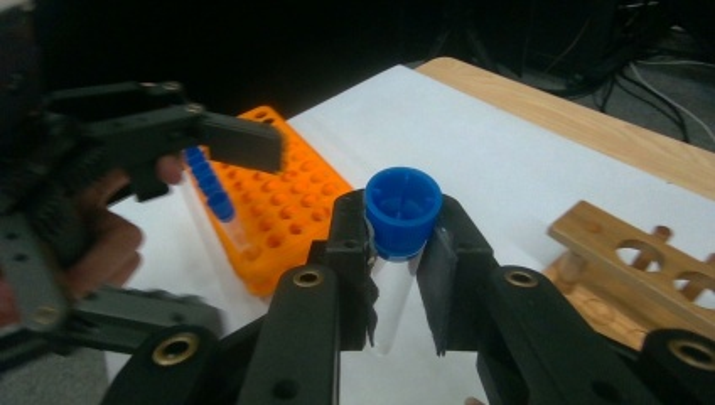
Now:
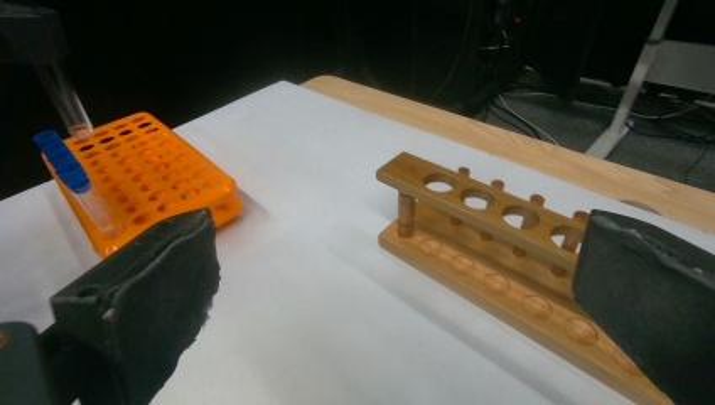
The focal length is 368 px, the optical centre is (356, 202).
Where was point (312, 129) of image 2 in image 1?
[437, 129]
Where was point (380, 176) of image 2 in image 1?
[553, 233]
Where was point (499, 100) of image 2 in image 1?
[631, 70]
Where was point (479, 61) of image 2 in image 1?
[614, 24]
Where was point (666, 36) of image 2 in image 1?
out of view
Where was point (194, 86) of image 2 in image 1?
[298, 57]
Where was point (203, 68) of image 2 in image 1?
[306, 38]
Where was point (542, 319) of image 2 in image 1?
out of view
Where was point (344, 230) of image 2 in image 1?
hidden
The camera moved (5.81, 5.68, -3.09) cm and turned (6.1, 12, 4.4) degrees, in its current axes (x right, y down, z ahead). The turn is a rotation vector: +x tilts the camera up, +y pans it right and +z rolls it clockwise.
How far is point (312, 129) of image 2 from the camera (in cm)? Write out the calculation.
Match in image 1: (437, 129)
Lens distortion: small
Corrected for the turn = (437, 129) rotated by (-6.1, -12, -4.4) degrees = (354, 167)
Disparity in x = 354 − 312 = 42 px
Pixels from centre = 354 − 356 = -2 px
Depth = (focal length × move right − pixels from centre × move ahead) / disparity = (368 × 5.81 − (-2) × (-3.09)) / 42 = (2138.08 − 6.18) / 42 = 2131.9 / 42 = 50.8 cm
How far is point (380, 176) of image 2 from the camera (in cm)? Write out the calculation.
Match in image 1: (553, 233)
Lens distortion: small
Corrected for the turn = (553, 233) rotated by (-6.1, -12, -4.4) degrees = (467, 257)
Disparity in x = 467 − 380 = 87 px
Pixels from centre = 467 − 356 = 111 px
Depth = (focal length × move right − pixels from centre × move ahead) / disparity = (368 × 5.81 − 111 × (-3.09)) / 87 = (2138.08 − (-342.99)) / 87 = 2481.07 / 87 = 28.5 cm
